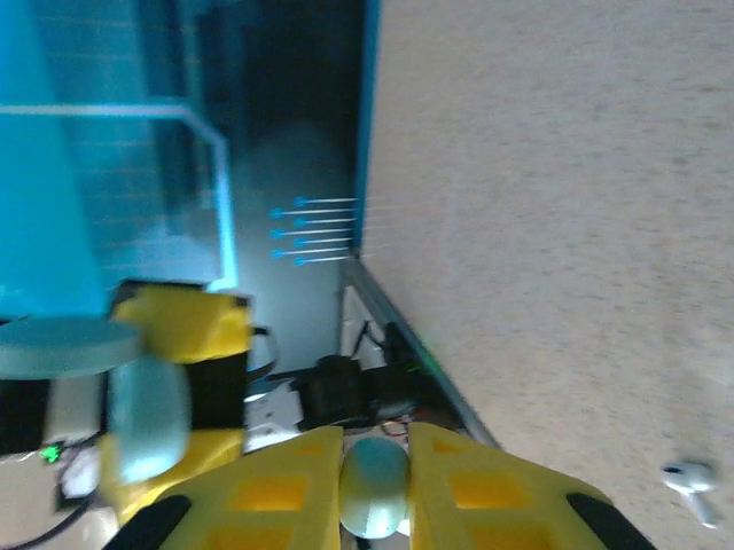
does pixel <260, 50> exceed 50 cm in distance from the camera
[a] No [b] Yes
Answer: b
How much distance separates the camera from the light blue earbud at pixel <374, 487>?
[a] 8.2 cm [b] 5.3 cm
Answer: a
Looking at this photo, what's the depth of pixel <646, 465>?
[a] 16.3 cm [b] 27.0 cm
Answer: b
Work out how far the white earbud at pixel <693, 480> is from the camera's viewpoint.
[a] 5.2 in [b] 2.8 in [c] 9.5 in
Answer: c
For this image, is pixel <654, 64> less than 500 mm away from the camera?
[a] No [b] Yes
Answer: b
